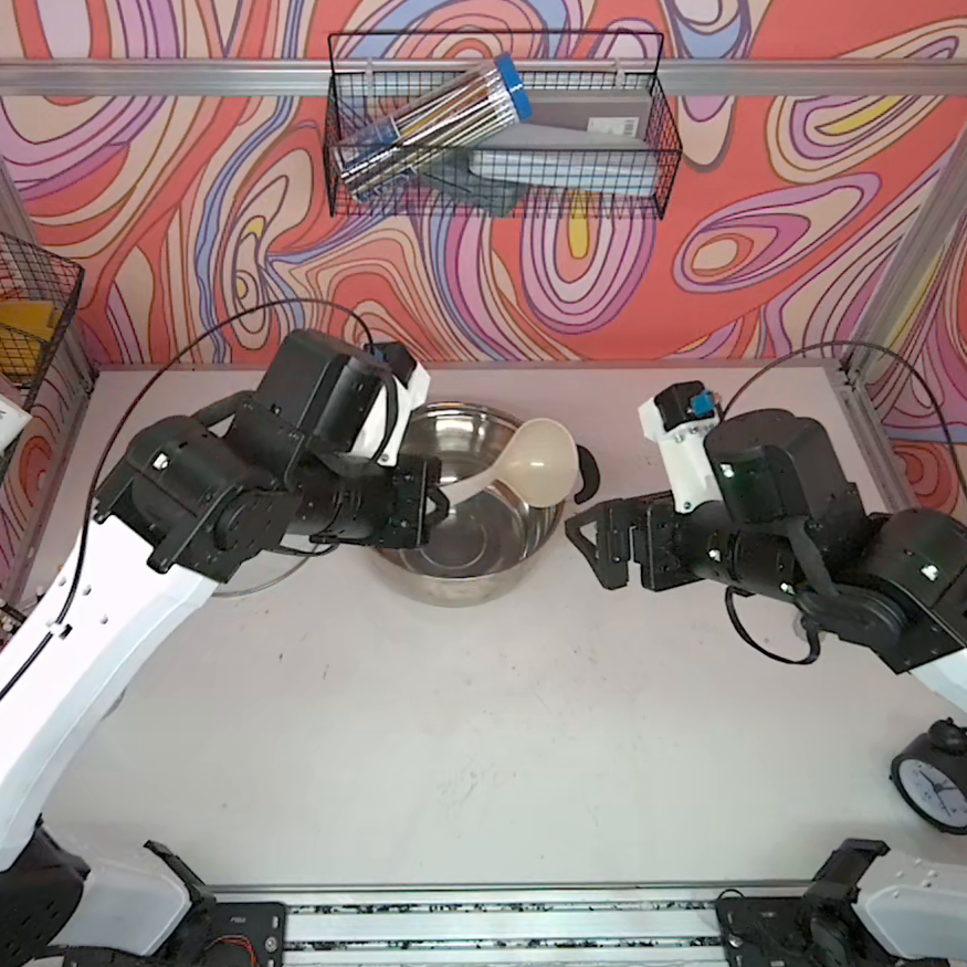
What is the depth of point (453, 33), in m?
0.906
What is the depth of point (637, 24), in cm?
89.8
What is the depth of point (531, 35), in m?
0.908
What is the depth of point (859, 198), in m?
1.060
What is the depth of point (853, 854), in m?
0.675
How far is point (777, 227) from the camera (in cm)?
109.6
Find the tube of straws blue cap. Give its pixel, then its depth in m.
(486, 102), 0.789 m
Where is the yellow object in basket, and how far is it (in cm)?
(16, 332), 79.3 cm
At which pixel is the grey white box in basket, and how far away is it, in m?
(600, 138), 0.901 m
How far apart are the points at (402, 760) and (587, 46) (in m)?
0.813
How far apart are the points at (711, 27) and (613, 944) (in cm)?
95.4
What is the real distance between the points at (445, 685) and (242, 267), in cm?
62.9
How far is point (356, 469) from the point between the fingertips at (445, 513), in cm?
14.0
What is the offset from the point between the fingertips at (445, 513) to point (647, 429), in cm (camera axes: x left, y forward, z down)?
-15.3, -3.7, -6.7
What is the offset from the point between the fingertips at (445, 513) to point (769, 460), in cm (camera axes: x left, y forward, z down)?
-18.8, -17.9, -4.7
